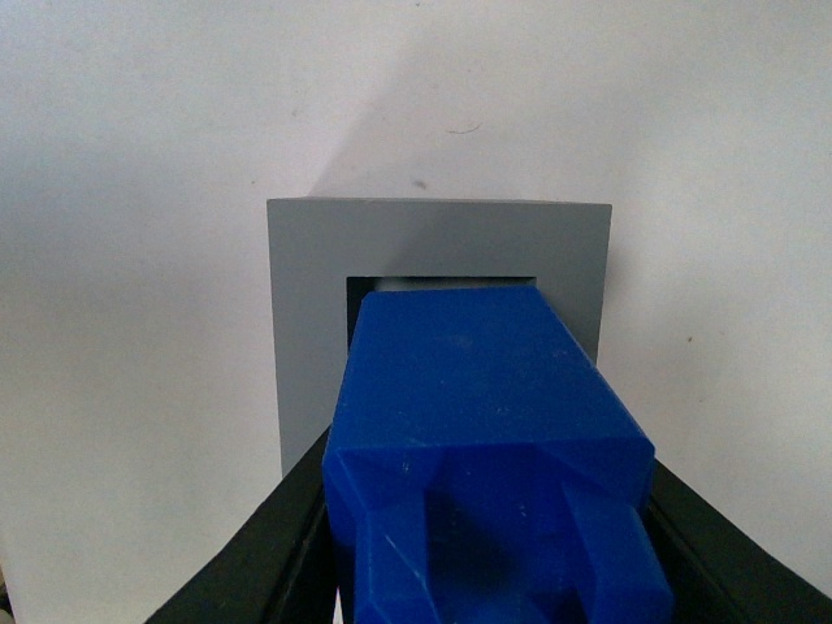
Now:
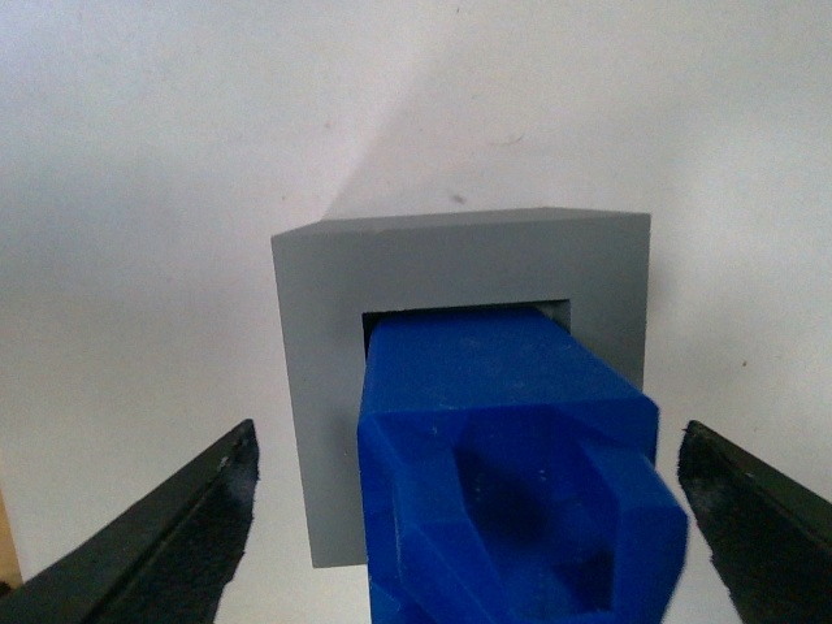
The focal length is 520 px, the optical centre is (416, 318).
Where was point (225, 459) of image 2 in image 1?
on the gripper
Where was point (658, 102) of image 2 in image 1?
[607, 93]
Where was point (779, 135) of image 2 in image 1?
[718, 126]
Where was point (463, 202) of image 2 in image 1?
[425, 187]
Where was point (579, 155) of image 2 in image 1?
[534, 143]
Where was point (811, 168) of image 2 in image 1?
[748, 156]
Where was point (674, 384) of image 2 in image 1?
[625, 359]
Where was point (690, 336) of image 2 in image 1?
[640, 313]
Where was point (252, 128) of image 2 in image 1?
[222, 115]
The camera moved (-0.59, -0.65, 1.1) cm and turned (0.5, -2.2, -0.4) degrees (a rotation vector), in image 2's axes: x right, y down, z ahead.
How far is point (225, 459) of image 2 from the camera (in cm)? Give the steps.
Same point in image 1: it moves with the camera, so can't triangulate
Depth by eye ≈ 8.4 cm
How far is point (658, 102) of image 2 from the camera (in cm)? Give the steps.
Same point in image 1: (607, 93)
Lens distortion: small
Without the rotation = (607, 93) rotated by (-0.5, 2.2, 0.4) degrees = (631, 96)
Parallax in x = 631 − 658 = -27 px
Pixels from centre = 631 − 416 = 215 px
Depth = (focal length × move right − pixels from centre × move ahead) ÷ parallax = (520 × (-0.59) − 215 × 1.1) ÷ (-27) = (-306.8 − 236.5) ÷ (-27) = -543.3 ÷ (-27) = 20.1 cm
